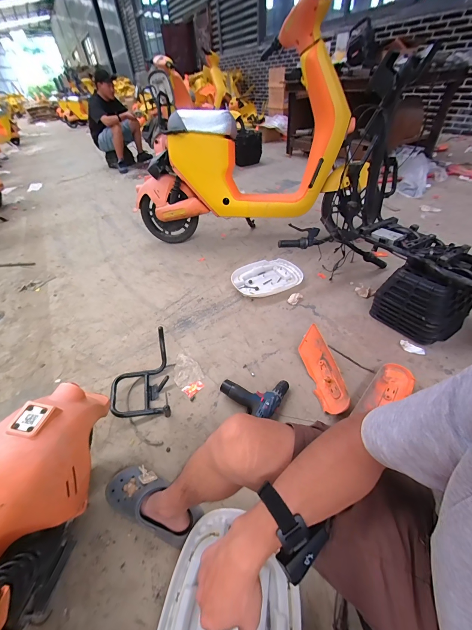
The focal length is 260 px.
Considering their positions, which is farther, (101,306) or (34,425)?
(101,306)

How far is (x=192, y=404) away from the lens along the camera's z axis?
2.911 ft

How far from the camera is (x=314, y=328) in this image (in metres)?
1.001

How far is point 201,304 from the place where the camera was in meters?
1.274

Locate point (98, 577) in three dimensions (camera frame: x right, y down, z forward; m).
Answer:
(-0.315, 0.602, 0.591)

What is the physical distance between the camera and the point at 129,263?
5.382ft

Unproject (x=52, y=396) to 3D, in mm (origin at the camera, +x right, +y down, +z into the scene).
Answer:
(-395, 174, 555)

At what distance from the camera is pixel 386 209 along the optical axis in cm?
194.8

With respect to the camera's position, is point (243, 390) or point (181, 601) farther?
point (243, 390)

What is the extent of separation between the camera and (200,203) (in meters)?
1.554

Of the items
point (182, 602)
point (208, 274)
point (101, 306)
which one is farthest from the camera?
point (208, 274)

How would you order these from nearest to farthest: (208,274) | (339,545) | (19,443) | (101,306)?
(339,545) < (19,443) < (101,306) < (208,274)

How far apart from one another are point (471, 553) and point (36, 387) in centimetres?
123.4

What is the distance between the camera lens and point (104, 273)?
1.559m

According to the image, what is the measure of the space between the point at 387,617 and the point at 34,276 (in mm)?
2011

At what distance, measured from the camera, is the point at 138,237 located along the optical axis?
1.889m

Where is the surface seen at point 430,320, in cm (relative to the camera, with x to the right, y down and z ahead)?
(69.1, 1.9, 91.8)

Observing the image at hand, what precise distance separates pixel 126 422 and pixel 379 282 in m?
1.268

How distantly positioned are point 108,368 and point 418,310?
1197 millimetres

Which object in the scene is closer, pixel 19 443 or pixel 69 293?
pixel 19 443

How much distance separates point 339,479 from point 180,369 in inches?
29.11

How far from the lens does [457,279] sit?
0.856m

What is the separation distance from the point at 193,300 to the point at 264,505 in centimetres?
105.8
